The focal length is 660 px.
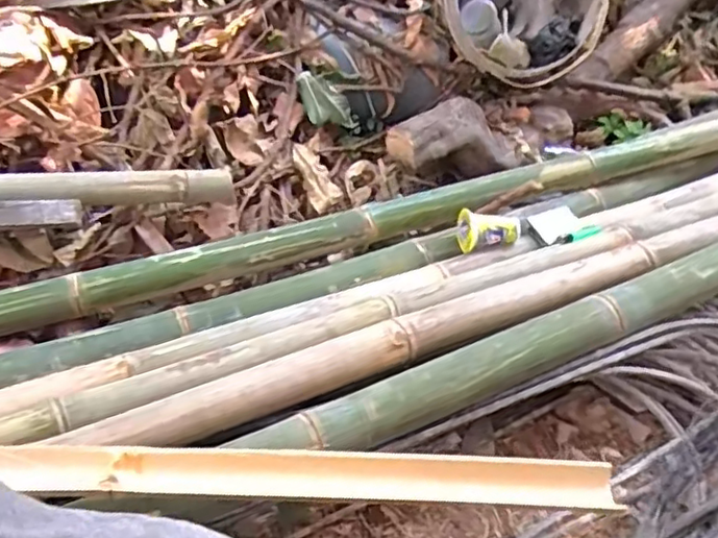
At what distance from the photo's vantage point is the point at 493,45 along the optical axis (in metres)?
1.323

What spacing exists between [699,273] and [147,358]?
793 mm

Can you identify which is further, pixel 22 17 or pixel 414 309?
pixel 22 17

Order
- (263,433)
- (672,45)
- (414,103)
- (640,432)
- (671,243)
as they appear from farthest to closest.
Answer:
(672,45) > (414,103) > (671,243) > (640,432) > (263,433)

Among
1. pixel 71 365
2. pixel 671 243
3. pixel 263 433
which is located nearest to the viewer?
pixel 263 433

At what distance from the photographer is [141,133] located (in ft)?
3.896

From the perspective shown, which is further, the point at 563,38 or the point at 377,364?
the point at 563,38

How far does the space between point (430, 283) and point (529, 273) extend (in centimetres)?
15.0

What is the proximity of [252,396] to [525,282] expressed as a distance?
44.5 centimetres

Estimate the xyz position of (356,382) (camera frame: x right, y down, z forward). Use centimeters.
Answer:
(-0.4, 14.7, 87.0)

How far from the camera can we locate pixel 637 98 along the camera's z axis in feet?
5.060

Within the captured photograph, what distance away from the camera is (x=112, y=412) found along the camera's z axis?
781 mm

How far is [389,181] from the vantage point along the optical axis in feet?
4.653

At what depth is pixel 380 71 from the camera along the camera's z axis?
1397mm

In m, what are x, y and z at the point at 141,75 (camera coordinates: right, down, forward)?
(-0.411, -0.365, 1.203)

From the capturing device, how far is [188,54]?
47.53 inches

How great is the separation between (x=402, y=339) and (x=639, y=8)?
4.001 ft

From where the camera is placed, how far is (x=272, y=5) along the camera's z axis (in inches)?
51.53

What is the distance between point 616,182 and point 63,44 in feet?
3.554

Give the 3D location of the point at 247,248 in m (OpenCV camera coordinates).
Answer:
(-0.181, -0.033, 1.054)

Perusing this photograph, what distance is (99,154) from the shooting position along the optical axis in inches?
46.44

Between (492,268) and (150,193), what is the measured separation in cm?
57.5

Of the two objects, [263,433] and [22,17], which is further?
[22,17]
